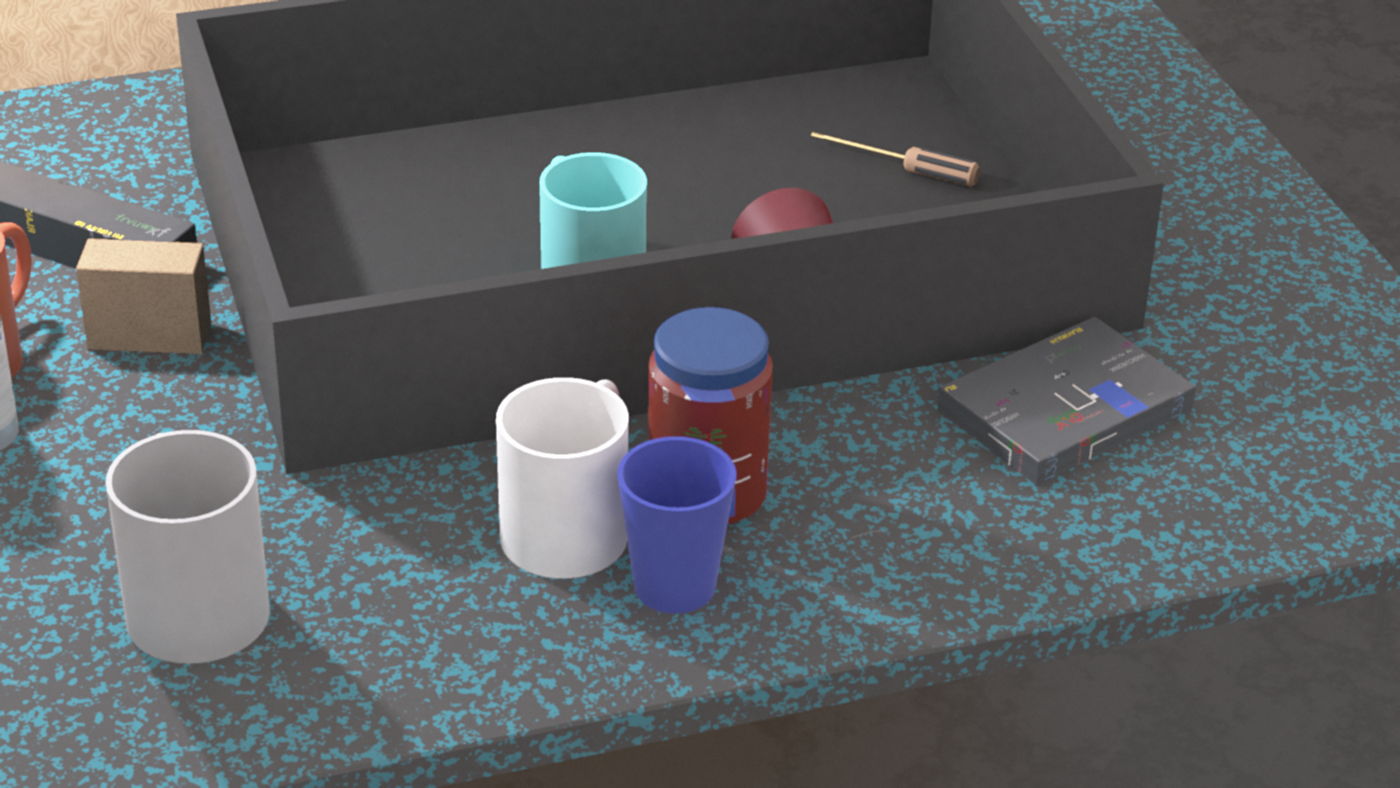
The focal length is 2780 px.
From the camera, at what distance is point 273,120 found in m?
2.075

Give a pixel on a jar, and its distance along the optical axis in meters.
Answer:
(716, 393), 1.681 meters

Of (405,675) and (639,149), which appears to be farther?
(639,149)

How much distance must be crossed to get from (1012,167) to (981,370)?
282 millimetres

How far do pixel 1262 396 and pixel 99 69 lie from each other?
1033 mm

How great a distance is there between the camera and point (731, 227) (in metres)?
2.015

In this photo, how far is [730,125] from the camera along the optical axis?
212.7 cm

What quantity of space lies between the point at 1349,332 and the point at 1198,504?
23.3 centimetres

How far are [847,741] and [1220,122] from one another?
81.7cm

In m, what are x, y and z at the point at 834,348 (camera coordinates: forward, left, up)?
(1.856, -0.090, 0.030)

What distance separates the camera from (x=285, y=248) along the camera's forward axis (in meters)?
1.982

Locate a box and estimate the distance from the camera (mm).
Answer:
(144, 296), 1856 mm

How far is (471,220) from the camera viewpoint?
6.612 feet

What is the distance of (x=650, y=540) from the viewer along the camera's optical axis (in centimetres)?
164.2

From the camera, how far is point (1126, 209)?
1860 mm

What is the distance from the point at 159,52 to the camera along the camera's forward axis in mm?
2338

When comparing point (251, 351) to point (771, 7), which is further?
point (771, 7)

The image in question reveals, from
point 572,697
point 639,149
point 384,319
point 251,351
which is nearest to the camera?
point 572,697

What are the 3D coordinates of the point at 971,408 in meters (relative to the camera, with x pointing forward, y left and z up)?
(1.817, -0.178, -0.009)
